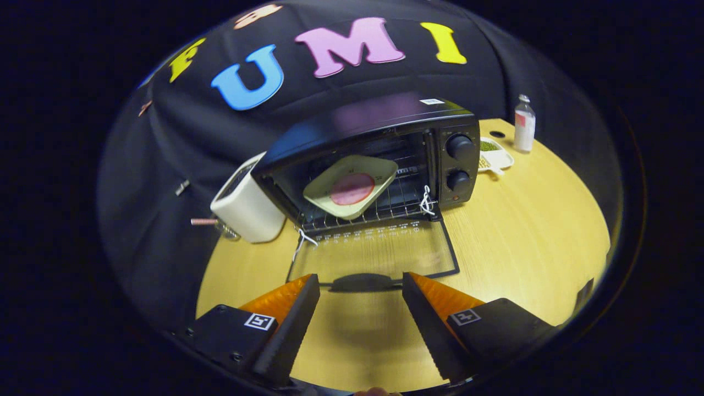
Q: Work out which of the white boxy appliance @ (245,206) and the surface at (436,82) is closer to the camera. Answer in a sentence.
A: Out of the white boxy appliance @ (245,206) and the surface at (436,82), closest to the camera is the white boxy appliance @ (245,206).
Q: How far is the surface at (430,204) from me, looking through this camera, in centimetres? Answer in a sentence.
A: The surface at (430,204) lies at roughly 27.6 centimetres from the camera.
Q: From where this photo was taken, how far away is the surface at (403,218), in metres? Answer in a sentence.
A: The z-distance from the camera to the surface at (403,218) is 0.332 metres.
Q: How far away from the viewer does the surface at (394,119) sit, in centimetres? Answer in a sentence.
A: The surface at (394,119) sits 19.6 centimetres from the camera.
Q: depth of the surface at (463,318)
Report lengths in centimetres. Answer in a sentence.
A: The surface at (463,318) is at a depth of 6.1 centimetres.
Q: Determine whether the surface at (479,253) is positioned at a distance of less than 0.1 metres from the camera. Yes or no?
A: No
